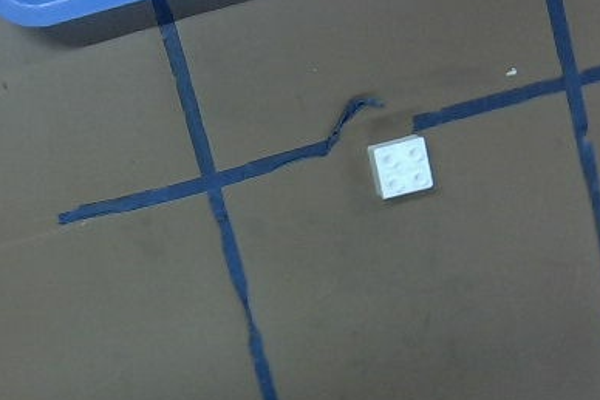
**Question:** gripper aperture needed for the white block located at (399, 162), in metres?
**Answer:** 0.035 metres.

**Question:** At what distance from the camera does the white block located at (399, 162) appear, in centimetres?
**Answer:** 44.4 centimetres.

